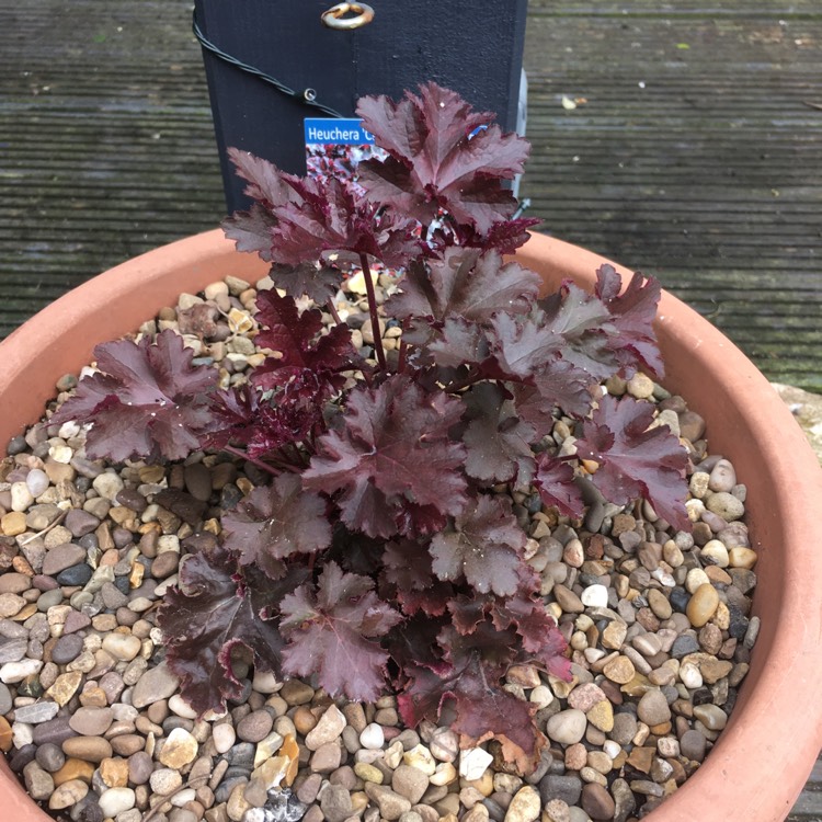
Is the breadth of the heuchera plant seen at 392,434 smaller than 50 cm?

yes

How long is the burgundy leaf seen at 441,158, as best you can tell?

9 cm

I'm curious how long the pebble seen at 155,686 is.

3 cm

